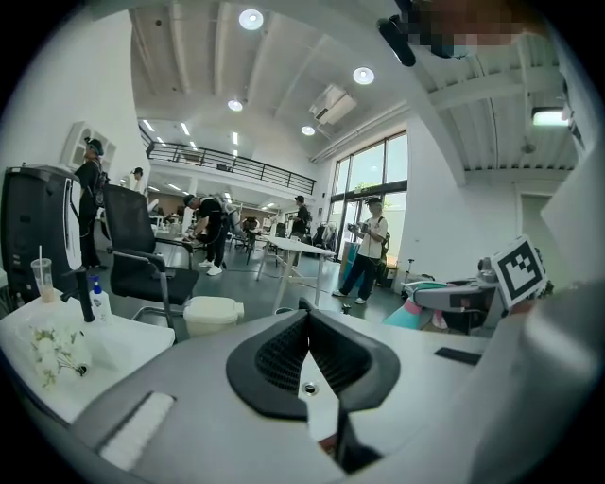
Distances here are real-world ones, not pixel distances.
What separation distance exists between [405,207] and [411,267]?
1539mm

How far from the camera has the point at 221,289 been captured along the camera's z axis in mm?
1605

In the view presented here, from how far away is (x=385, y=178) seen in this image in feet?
11.907

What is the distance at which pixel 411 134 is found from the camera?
2589 millimetres

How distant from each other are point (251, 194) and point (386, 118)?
531.5 cm

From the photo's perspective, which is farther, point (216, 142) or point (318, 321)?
point (216, 142)

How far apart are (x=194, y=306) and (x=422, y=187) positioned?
394.7 cm

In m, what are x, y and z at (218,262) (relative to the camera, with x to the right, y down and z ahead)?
(-1.397, 0.368, 2.135)

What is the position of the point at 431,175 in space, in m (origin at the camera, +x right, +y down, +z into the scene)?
(2.698, -1.371, 2.277)

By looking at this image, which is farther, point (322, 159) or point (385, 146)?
point (322, 159)

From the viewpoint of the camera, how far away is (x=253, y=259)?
3.306m

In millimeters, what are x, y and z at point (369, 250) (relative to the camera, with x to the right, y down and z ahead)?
(907, 154, 1889)

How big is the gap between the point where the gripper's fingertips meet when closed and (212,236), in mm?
2524

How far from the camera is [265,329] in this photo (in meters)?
0.074

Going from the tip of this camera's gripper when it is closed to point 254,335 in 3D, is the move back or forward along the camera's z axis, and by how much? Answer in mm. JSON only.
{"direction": "back", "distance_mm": 42}

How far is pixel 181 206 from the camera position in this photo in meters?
4.658

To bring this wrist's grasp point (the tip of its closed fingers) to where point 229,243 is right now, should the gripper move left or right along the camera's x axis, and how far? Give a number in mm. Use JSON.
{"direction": "left", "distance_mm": 2381}

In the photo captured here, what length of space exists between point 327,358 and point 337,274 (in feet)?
11.675

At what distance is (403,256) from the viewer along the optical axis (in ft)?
9.178

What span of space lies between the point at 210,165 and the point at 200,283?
497.0cm

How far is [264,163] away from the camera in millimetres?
5237

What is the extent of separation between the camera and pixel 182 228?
13.136 feet

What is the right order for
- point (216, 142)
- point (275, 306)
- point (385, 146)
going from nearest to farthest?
point (275, 306) < point (385, 146) < point (216, 142)

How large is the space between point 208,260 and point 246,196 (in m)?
4.051

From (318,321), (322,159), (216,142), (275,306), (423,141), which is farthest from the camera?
(322,159)

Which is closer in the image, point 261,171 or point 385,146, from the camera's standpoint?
point 385,146

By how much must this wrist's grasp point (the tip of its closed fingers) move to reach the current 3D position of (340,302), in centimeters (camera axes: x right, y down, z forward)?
(53.0, 87.1, 184.9)
